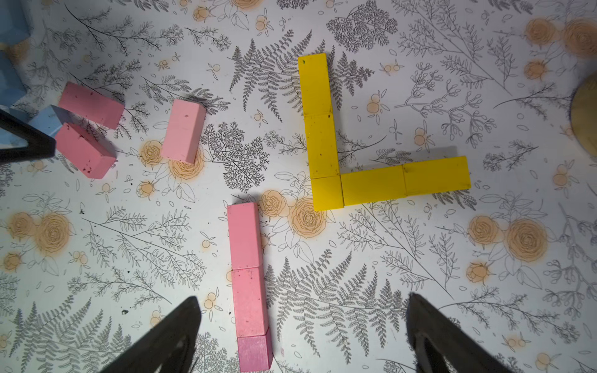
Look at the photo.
Prompt: right or left: where does the light pink brick seen at <184, 130> have to go to get to the yellow bricks?
Response: right

Prompt: After the gripper moves 40 cm in its pointing direction, are the fingertips beyond the point level with the yellow bricks?
Response: Yes

